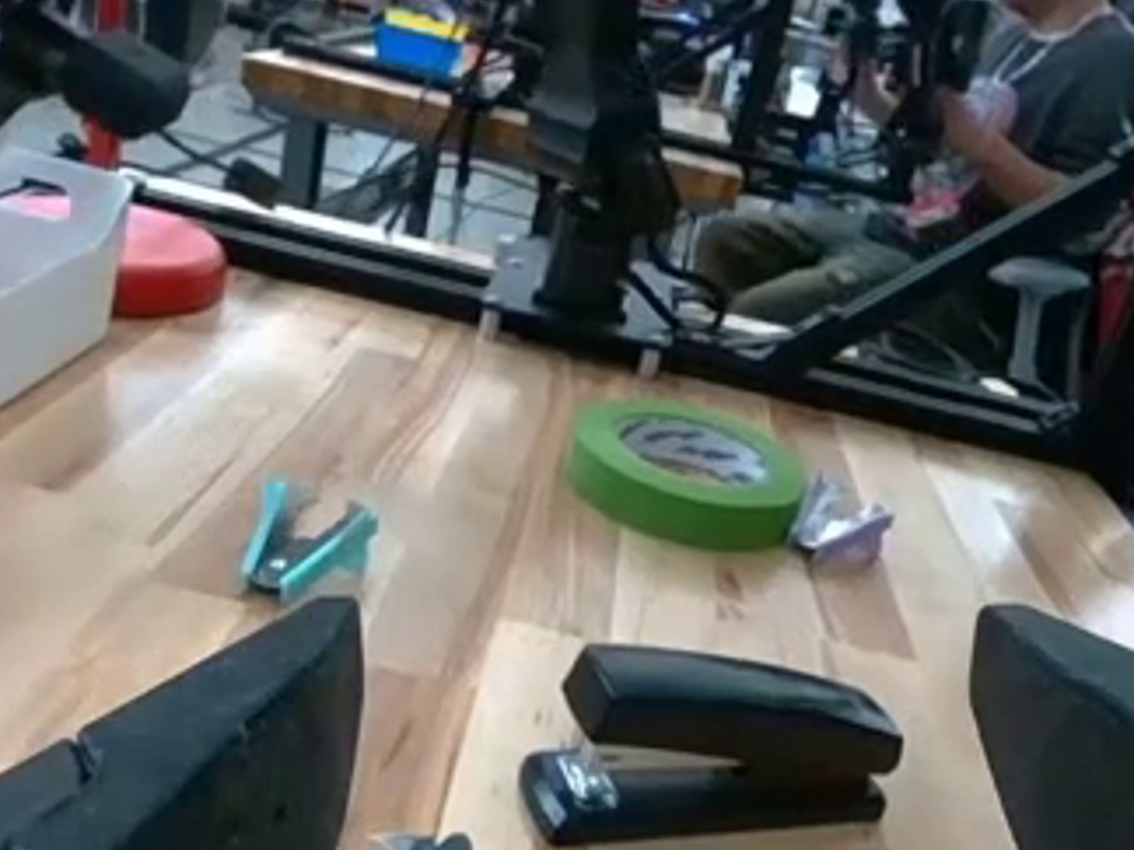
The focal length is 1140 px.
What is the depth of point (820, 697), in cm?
36.3
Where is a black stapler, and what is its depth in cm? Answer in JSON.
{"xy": [803, 736], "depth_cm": 35.5}
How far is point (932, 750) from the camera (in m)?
0.428
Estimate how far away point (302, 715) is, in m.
0.087
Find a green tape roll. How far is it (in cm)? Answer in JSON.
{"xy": [680, 470], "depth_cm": 56.6}
